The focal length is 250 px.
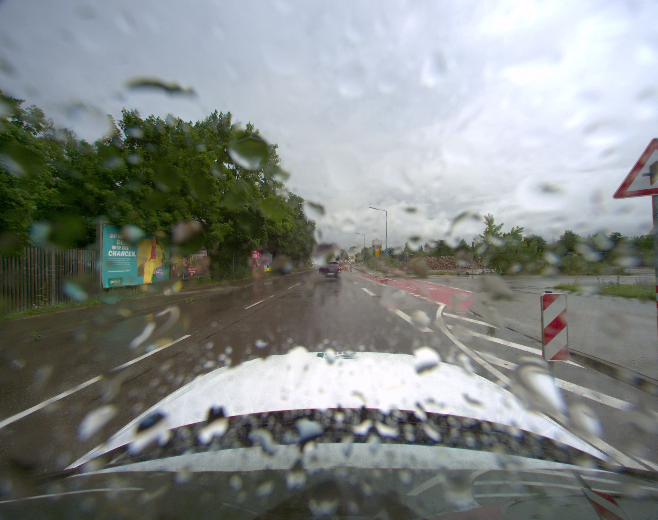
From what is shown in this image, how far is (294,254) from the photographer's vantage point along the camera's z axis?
4748cm

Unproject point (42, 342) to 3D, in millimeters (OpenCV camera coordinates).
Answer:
(-6191, 1760, 5229)

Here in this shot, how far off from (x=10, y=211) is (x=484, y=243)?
3194cm

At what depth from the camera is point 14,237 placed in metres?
6.94

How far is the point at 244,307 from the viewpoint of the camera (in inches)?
331

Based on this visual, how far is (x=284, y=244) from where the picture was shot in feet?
93.8

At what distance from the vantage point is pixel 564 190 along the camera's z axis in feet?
12.1

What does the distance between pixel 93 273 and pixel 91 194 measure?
10.0 feet

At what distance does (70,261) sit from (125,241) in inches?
83.4

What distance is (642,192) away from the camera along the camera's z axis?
10.7 feet

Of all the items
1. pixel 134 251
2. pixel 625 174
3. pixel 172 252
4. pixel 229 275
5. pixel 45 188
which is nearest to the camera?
pixel 625 174

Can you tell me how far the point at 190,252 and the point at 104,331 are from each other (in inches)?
249

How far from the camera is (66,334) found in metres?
5.83

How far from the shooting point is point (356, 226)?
4019 cm

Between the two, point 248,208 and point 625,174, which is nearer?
point 625,174

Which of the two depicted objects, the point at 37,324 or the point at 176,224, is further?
the point at 176,224

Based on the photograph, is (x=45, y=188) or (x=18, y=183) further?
(x=45, y=188)

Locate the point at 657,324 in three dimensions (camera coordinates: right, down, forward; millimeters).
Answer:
(6689, 1350, 5086)

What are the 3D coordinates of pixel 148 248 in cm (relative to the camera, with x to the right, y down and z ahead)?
(-885, -45, 1175)

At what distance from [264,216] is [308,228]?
3193 cm

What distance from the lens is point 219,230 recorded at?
13971 mm

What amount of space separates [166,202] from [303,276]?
9463 mm

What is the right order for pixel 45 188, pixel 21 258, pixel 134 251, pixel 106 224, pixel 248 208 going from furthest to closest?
pixel 248 208, pixel 134 251, pixel 106 224, pixel 45 188, pixel 21 258
